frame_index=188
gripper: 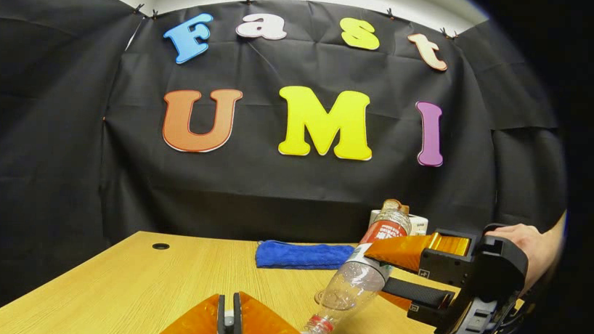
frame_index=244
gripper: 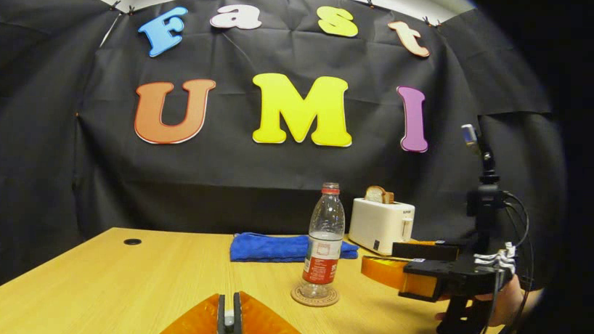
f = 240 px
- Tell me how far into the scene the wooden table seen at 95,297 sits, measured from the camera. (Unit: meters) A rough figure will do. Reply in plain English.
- Roughly 0.20 m.
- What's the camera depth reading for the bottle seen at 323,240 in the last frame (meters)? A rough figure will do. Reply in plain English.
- The bottle seen at 323,240 in the last frame sits about 0.34 m away.
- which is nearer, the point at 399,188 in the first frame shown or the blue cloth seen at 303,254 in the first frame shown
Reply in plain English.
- Looks like the blue cloth seen at 303,254 in the first frame shown.
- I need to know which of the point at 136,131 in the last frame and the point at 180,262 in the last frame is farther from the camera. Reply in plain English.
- It would be the point at 136,131 in the last frame.
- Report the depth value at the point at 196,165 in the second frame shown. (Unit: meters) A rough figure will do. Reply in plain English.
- About 0.70 m from the camera.
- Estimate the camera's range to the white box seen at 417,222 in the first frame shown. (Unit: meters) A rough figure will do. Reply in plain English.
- It's 0.60 m away.
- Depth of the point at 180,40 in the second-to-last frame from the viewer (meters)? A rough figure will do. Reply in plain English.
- Approximately 0.88 m.
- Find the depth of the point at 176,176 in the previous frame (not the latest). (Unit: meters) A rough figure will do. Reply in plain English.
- Looks like 0.72 m.
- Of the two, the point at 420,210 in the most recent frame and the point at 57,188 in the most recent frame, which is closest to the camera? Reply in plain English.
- The point at 57,188 in the most recent frame is closer to the camera.
